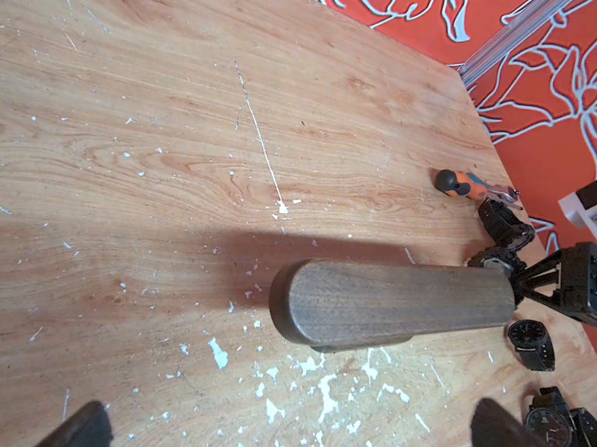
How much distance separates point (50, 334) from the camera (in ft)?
0.662

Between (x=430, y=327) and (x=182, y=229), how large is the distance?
198 millimetres

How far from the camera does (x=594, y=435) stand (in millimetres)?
438

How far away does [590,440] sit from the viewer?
0.429 metres

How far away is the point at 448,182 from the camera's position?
0.505 metres

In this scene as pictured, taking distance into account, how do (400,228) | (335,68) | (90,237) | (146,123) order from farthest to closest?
(335,68) → (400,228) → (146,123) → (90,237)

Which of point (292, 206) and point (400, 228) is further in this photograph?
point (400, 228)

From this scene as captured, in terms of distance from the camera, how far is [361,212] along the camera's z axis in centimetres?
40.3

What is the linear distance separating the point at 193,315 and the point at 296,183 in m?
0.168

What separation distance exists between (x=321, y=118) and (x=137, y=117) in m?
0.223

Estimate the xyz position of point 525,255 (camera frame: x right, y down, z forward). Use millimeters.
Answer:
(367, 49, 593)

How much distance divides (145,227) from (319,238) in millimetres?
163

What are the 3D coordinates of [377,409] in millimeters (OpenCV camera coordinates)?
(66, 147, 306)

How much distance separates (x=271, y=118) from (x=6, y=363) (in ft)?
0.975

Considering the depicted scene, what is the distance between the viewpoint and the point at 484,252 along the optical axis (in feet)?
1.567

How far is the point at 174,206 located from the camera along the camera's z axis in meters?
0.279

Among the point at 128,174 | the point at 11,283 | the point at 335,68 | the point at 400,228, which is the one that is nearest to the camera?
the point at 11,283

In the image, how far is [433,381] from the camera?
356 millimetres

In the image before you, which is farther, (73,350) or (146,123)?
(146,123)

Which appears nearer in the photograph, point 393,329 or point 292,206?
point 393,329

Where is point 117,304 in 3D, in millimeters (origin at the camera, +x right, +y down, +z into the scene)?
(-117, 49, 228)

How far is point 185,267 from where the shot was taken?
0.264 m

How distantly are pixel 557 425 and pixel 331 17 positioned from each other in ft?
1.906
